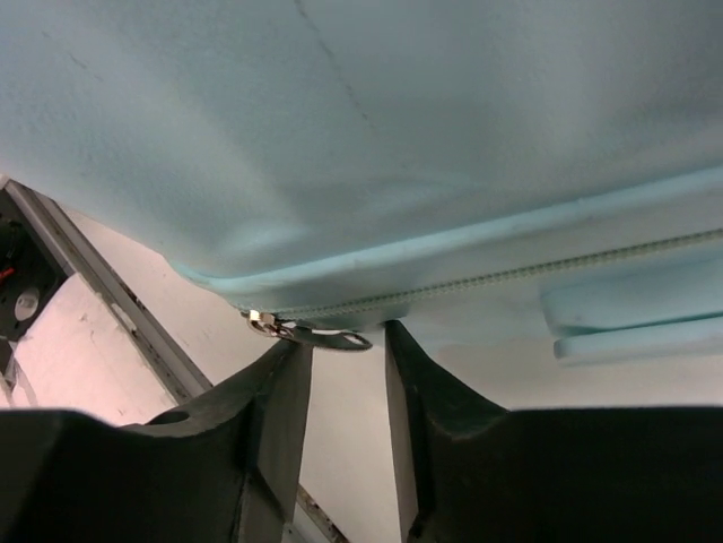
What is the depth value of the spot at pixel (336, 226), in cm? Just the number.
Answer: 8
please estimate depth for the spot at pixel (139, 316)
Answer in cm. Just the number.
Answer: 32
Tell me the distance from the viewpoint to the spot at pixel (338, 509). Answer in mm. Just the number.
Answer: 216
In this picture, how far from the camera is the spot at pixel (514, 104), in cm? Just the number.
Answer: 6
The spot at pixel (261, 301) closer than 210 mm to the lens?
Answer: Yes
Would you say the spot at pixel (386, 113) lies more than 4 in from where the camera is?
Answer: No
